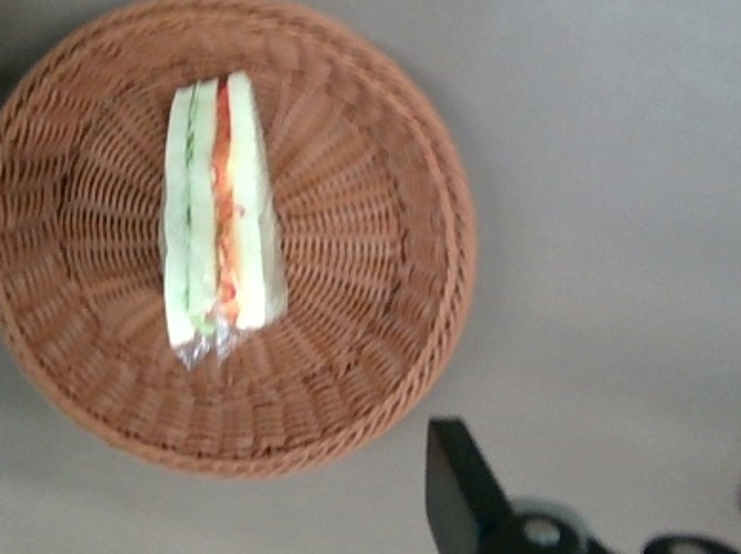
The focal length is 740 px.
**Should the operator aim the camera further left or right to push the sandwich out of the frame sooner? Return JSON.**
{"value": "right"}

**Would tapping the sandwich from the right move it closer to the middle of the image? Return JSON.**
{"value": "no"}

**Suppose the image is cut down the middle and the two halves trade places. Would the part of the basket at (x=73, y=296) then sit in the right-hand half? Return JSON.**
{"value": "yes"}

